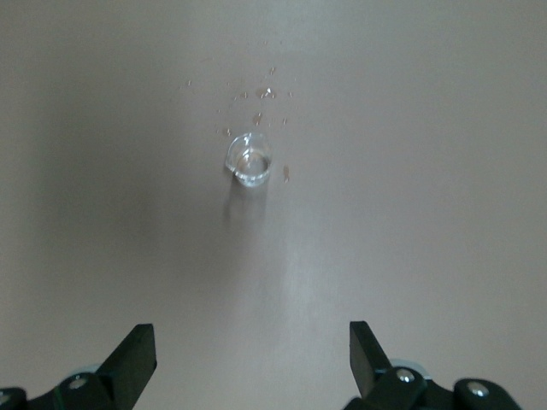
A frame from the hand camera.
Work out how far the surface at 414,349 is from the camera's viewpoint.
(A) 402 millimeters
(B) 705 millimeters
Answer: (A)
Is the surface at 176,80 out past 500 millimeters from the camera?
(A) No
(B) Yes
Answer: (A)
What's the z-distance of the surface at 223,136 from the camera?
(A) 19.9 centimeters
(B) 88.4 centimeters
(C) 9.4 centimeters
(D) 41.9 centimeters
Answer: (D)
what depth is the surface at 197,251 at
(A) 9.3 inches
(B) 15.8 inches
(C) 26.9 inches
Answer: (B)
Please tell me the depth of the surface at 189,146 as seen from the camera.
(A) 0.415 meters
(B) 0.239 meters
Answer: (A)
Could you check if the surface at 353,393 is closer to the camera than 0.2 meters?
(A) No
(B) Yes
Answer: (A)
